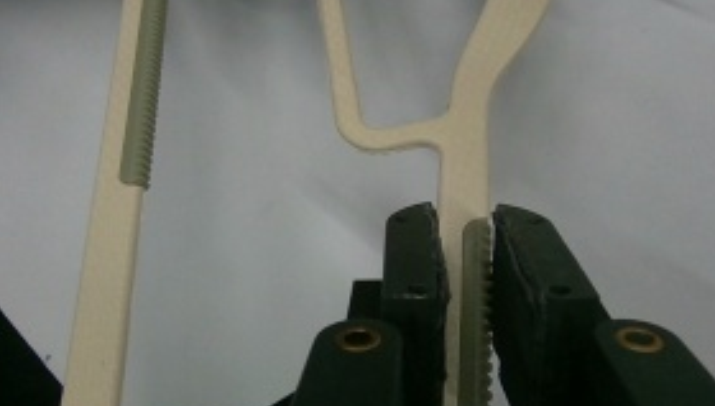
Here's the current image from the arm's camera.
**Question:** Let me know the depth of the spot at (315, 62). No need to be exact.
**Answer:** 19 centimetres or so.

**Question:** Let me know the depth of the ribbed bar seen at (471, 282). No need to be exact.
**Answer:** 9 centimetres or so.

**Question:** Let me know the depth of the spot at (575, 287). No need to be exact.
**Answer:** 7 centimetres or so.

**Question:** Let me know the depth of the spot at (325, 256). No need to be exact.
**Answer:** 16 centimetres or so.

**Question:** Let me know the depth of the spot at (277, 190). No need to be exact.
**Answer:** 17 centimetres or so.

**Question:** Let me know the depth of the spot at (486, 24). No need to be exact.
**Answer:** 12 centimetres or so.

